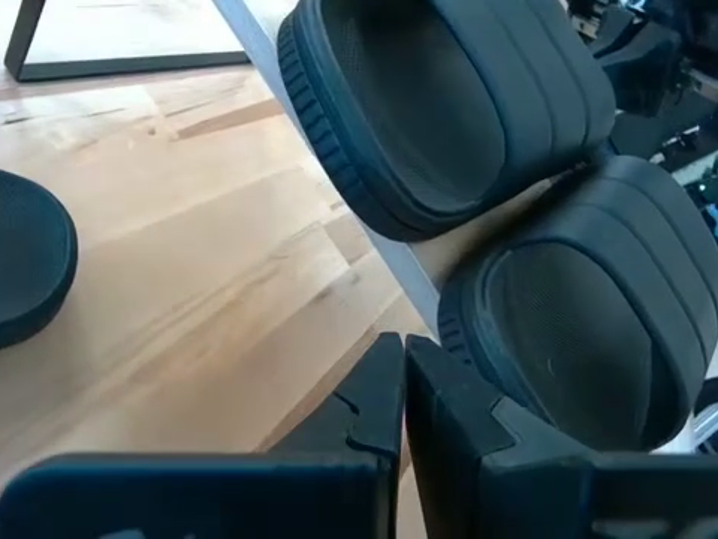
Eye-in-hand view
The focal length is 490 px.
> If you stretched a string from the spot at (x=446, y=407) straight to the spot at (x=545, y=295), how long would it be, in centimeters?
About 9.3 centimeters apart.
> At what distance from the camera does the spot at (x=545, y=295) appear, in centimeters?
Its depth is about 15.2 centimeters.
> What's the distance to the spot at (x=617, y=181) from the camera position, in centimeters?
The camera is 17.8 centimeters from the spot at (x=617, y=181).
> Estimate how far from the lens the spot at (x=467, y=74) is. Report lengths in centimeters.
Around 16.0 centimeters.
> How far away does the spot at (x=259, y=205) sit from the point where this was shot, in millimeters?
I'd estimate 342 millimeters.
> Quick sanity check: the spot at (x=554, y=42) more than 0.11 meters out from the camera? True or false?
True
